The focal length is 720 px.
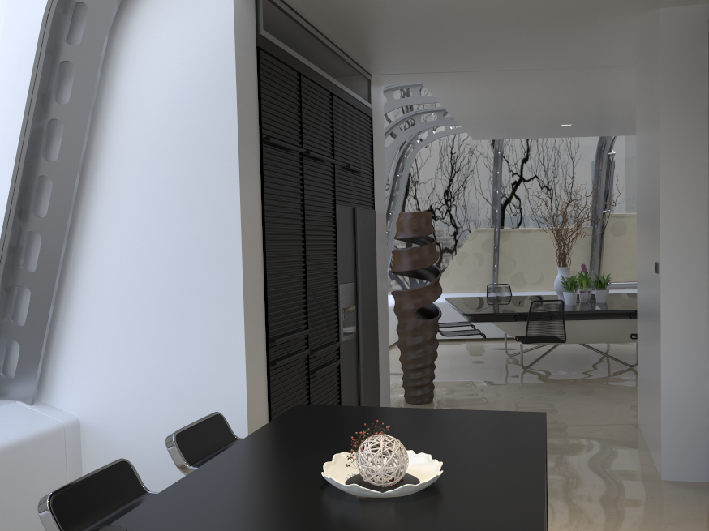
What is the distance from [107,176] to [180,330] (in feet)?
2.91

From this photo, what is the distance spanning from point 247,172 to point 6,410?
1.73m

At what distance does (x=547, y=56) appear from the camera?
5.43 m

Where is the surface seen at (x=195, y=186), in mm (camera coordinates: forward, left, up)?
(3587, 787, 394)

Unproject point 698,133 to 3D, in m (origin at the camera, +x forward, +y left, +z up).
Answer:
(4.35, -2.08, 0.80)

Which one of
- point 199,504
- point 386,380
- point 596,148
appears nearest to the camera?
point 199,504

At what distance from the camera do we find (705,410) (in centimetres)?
438

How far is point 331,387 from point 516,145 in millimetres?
7041

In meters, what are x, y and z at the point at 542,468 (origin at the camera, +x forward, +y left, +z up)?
(2.05, -0.54, -0.58)

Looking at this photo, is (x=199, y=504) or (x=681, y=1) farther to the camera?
(x=681, y=1)

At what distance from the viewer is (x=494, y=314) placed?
7724 mm

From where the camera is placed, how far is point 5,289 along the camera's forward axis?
3803 mm

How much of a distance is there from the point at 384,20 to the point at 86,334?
2567 millimetres

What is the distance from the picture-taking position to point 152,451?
12.2ft

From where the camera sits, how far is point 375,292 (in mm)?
5868

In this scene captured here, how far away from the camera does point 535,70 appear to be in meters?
5.86

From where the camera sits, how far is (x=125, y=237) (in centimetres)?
371

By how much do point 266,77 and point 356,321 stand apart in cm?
211

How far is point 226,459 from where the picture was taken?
2.22m

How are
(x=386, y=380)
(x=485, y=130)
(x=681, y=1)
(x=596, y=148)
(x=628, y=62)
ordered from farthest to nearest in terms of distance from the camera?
(x=596, y=148) > (x=485, y=130) > (x=386, y=380) > (x=628, y=62) > (x=681, y=1)

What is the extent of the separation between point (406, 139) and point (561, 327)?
10.4ft

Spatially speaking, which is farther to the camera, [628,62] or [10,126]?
[628,62]
